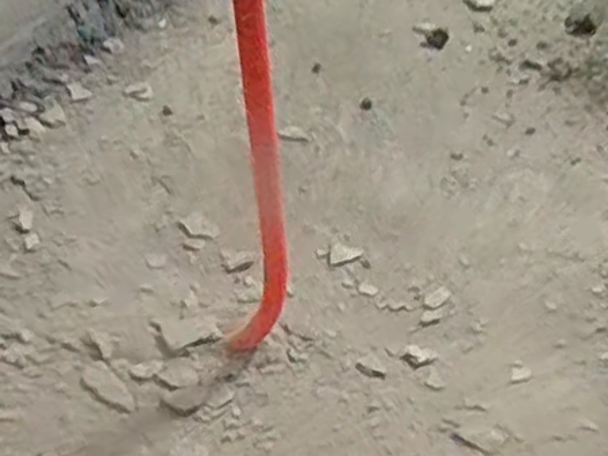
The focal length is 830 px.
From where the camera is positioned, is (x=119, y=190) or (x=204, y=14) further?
(x=204, y=14)

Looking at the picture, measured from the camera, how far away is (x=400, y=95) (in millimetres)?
1046

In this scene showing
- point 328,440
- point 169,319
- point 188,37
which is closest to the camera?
point 328,440

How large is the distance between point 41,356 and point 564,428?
0.446m

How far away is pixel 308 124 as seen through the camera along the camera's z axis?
0.987 m

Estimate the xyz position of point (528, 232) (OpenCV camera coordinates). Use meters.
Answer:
(0.232, 0.005, 0.869)

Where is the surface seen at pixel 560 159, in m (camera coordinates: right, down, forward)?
(0.290, -0.077, 0.960)

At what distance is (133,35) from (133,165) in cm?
28.1

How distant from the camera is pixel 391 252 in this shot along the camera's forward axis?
0.838 metres

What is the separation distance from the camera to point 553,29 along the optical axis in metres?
1.182

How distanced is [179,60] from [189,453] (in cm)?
60.0

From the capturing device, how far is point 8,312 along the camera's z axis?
2.434ft

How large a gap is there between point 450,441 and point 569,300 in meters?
0.211

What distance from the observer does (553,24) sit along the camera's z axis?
119.3cm

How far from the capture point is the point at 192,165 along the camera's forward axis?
3.094ft

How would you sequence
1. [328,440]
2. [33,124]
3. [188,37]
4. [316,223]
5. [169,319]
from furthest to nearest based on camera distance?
[188,37], [33,124], [316,223], [169,319], [328,440]

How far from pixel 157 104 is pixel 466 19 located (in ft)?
1.515

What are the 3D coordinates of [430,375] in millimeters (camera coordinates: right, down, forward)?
(110, 129, 724)

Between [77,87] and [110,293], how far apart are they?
358 millimetres

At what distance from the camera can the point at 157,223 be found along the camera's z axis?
2.822 feet

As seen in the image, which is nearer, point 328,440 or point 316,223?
point 328,440

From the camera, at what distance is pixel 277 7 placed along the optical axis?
46.51 inches
